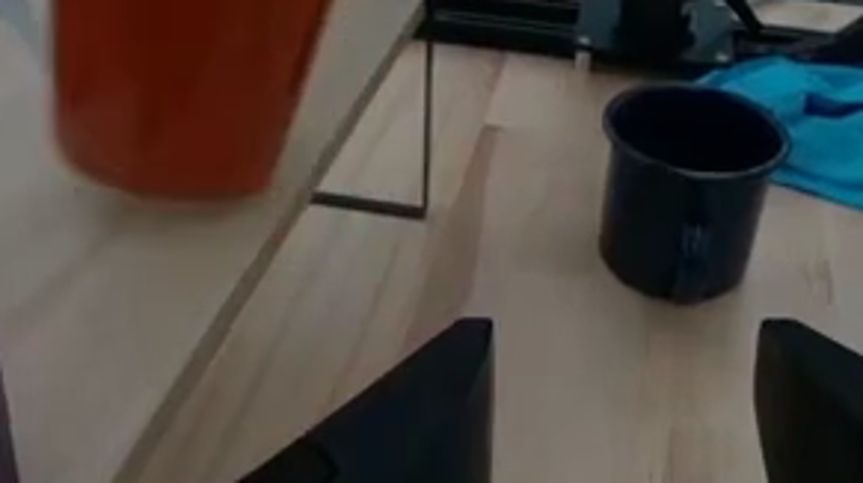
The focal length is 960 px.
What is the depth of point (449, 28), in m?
0.796
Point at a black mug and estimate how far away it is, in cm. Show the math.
Location: (698, 137)
Edges: (688, 301), (698, 88)
Span in pixels = √((698 - 688)² + (301 - 88)²) = 213 px
Real span ≈ 12.5 cm
Depth = focal length · real span / span in pixels = 960 · 12.5 / 213 = 56.3 cm
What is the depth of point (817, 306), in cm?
55.9
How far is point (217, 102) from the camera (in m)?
0.316
